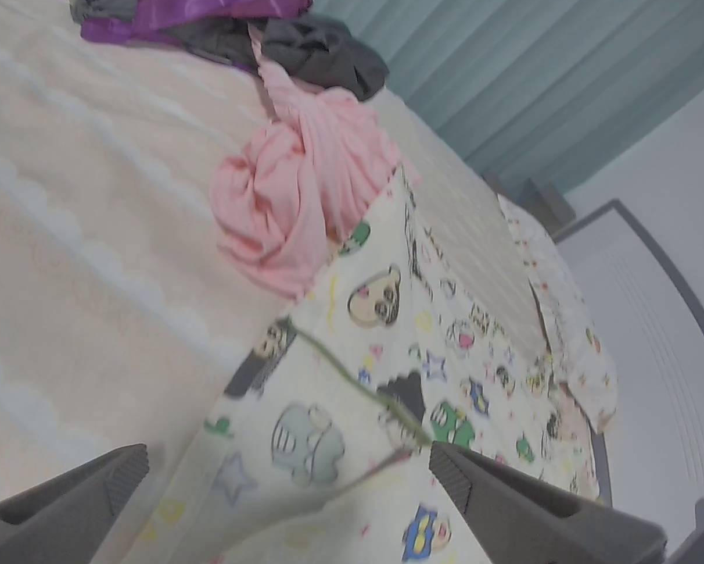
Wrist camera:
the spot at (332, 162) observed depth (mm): 218
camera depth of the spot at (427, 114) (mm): 1341
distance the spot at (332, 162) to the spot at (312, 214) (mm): 57
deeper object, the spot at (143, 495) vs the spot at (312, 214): spot at (312, 214)
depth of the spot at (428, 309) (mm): 288
